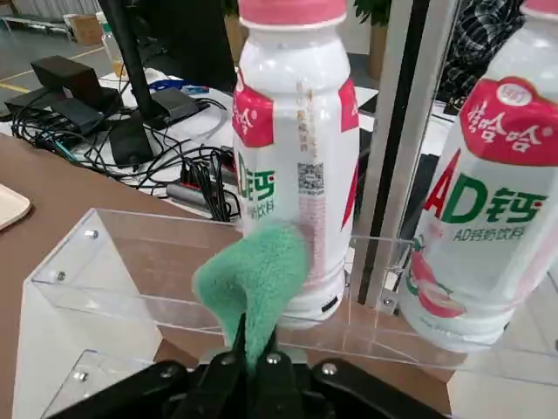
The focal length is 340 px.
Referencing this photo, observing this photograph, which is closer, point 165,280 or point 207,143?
point 165,280

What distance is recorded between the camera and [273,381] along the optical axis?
9.5cm

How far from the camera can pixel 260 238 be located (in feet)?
0.507

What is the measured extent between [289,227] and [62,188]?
67.9cm

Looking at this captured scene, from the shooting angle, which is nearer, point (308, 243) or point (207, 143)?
point (308, 243)

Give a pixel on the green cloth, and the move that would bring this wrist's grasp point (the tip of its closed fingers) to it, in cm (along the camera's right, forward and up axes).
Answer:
(254, 279), offset (-0.2, -1.4, 2.6)

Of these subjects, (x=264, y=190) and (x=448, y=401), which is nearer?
(x=264, y=190)

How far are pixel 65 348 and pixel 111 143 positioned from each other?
606 mm

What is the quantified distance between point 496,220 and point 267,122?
105 mm

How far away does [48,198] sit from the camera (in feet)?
2.137

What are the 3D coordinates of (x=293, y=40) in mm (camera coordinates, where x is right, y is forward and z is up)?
(5, 118, 60)

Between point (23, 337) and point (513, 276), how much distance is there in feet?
0.975

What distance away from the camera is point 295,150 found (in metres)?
0.138

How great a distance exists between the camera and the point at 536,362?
0.193 metres

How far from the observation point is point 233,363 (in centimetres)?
10.5

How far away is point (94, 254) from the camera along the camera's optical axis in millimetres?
281

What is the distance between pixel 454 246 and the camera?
162 millimetres

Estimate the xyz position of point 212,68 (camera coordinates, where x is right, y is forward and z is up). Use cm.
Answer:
(-15.7, 78.0, 33.0)
